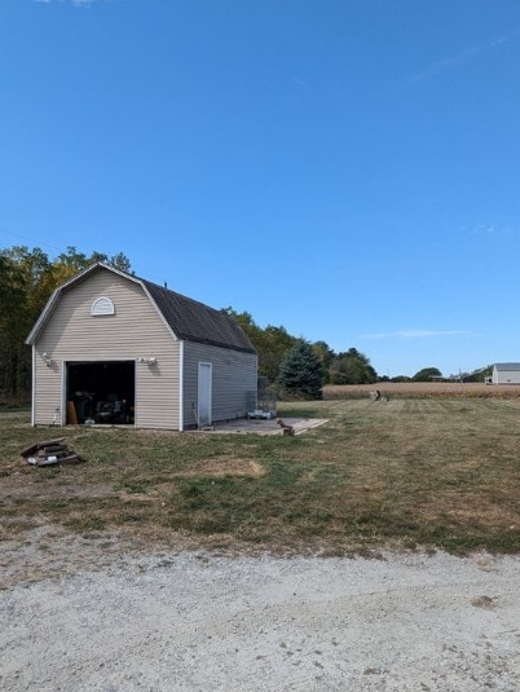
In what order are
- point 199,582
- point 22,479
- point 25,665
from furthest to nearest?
point 22,479 > point 199,582 > point 25,665

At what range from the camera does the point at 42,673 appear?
2718 millimetres

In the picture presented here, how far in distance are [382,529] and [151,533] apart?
261 cm

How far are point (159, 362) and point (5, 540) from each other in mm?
11060

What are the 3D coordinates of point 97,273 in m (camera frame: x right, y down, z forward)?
(-5.53, -2.38, 16.79)

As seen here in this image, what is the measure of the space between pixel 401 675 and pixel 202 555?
7.95ft

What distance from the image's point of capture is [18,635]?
3.12 metres

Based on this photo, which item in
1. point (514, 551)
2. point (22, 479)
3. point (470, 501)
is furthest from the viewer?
point (22, 479)

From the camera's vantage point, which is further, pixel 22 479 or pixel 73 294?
pixel 73 294

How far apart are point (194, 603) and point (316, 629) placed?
0.97 meters

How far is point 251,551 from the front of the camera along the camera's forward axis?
481 cm

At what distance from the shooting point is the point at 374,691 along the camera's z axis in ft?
8.40

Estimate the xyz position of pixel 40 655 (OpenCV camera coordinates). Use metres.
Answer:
(-1.37, 1.94, 2.90)

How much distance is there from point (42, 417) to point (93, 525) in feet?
42.1

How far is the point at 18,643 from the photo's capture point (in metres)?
3.03

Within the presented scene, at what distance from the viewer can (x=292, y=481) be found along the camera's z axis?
314 inches

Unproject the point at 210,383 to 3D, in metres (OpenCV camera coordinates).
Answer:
(-1.87, 1.48, 18.21)

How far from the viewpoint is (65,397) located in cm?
1701

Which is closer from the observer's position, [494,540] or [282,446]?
[494,540]

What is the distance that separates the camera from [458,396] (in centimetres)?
5249

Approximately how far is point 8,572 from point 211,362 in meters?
14.2

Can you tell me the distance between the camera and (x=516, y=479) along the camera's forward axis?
27.4 ft

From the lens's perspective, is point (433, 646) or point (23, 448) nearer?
point (433, 646)
